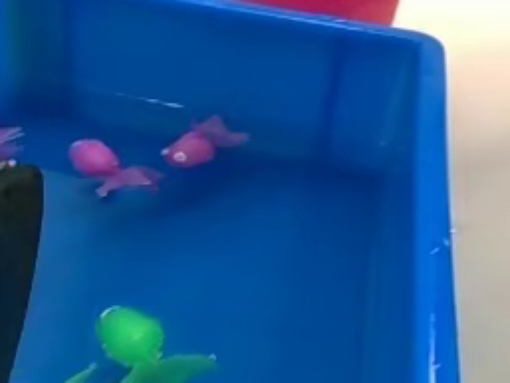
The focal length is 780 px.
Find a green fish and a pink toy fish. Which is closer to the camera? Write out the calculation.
Green fish: at (129, 336), depth ≈ 22.7 cm
Pink toy fish: at (195, 147), depth ≈ 33.0 cm
Depths: 22.7 < 33.0
Closer to the camera: green fish
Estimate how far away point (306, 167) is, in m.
0.33
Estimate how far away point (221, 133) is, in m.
0.33
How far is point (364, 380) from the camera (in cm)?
23.5
